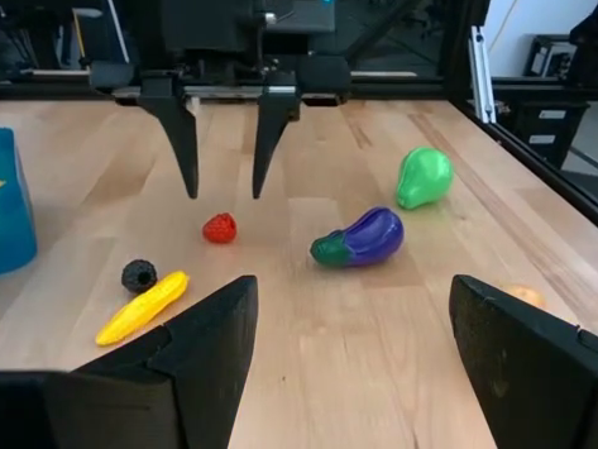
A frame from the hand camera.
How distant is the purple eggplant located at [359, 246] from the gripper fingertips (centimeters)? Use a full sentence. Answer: Right now, the purple eggplant located at [359, 246] is 18.2 cm from the gripper tips.
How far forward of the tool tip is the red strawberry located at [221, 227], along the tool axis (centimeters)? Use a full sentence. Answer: Along the gripper's pointing direction, the red strawberry located at [221, 227] lies ahead of the fingertips by 20.1 cm.
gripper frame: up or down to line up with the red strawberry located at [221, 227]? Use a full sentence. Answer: To aim directly at the red strawberry located at [221, 227], the end effector must shift, in its own frame, down.
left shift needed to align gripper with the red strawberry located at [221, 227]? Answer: Yep
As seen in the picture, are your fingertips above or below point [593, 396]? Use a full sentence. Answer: In the picture, the fingertips are above point [593, 396].
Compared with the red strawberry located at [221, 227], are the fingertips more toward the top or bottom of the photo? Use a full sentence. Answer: The fingertips are nearer the bottom of the photo than the red strawberry located at [221, 227].
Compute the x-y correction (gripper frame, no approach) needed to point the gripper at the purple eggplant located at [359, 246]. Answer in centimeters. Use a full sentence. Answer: To center the purple eggplant located at [359, 246] on the tool axis, the gripper moves 2.4 cm right and 5.7 cm down.
